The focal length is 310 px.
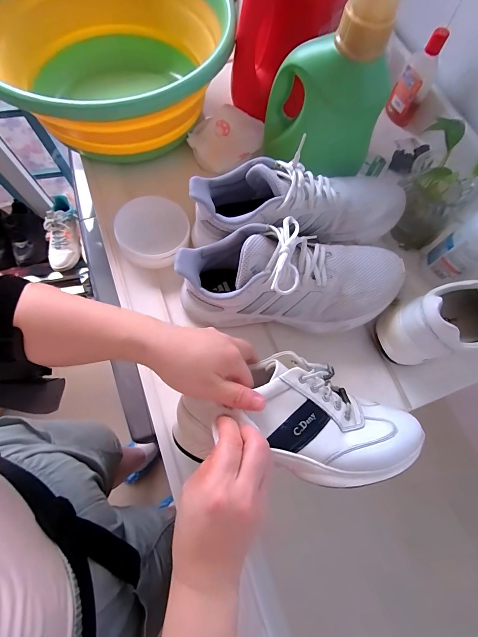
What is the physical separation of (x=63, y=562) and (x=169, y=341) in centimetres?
23.9

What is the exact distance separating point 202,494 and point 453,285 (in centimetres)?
35.7

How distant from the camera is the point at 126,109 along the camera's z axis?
362 mm

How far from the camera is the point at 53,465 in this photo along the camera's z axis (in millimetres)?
370

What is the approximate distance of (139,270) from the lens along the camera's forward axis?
0.435 meters

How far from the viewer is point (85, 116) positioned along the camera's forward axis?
14.39 inches

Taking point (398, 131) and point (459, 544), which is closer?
point (398, 131)

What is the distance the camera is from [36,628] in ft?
0.819

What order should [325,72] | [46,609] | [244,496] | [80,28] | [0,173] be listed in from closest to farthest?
[244,496]
[46,609]
[325,72]
[80,28]
[0,173]

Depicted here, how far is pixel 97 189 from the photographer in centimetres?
54.8

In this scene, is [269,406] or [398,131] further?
[398,131]

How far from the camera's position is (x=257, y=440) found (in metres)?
0.258

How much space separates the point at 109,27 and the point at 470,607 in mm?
1237

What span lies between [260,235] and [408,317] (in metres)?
0.198

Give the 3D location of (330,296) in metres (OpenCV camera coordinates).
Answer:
(0.110, -0.027, 0.368)

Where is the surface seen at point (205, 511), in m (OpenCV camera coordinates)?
(-0.025, 0.143, 0.228)

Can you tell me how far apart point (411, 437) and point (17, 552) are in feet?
1.246

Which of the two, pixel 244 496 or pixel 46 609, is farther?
pixel 46 609

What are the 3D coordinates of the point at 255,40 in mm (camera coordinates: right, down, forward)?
(22, -385, 427)

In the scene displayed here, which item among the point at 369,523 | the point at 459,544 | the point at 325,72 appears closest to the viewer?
the point at 325,72

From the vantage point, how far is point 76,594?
0.291 m

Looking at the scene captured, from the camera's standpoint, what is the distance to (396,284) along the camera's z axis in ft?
1.207

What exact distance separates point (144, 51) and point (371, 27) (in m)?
0.455
